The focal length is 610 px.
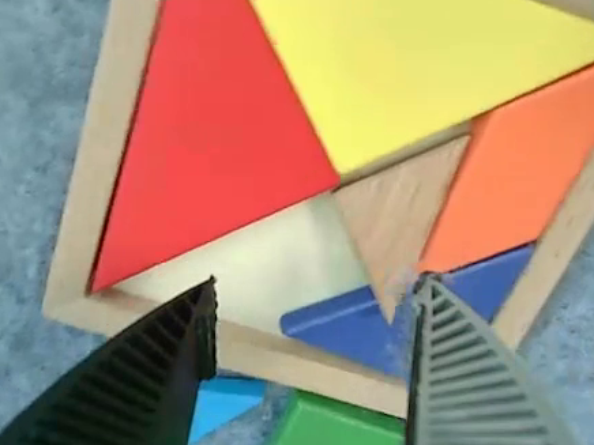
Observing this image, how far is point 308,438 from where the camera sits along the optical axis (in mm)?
177

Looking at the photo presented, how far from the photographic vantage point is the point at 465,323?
0.106m

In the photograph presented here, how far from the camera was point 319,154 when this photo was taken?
0.140 meters

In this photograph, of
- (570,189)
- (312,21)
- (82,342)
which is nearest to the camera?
(312,21)

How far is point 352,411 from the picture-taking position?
17.8cm

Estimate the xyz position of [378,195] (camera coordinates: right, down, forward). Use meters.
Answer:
(0.019, -0.006, 0.145)

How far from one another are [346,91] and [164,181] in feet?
0.153

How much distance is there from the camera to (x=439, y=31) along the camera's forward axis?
13.0 centimetres

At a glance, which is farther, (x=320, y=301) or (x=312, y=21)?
(x=320, y=301)

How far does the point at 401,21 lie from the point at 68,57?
0.075 meters

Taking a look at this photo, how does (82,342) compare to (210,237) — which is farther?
(82,342)

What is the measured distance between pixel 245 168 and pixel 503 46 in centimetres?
6.1

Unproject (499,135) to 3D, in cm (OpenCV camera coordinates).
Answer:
(4.5, -1.9, 14.0)

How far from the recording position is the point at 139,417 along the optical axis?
0.297 feet

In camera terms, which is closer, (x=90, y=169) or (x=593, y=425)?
(x=90, y=169)

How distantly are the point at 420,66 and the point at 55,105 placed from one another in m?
0.085

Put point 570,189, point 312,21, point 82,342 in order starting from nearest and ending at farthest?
point 312,21 < point 570,189 < point 82,342

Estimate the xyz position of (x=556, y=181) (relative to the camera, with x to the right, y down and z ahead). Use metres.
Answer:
(0.059, -0.009, 0.146)

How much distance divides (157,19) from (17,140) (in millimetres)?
49

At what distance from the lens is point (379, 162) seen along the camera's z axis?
14.3 centimetres

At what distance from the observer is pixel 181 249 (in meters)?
0.150

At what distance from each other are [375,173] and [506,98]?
3.2cm

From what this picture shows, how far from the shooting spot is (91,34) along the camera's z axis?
0.446ft
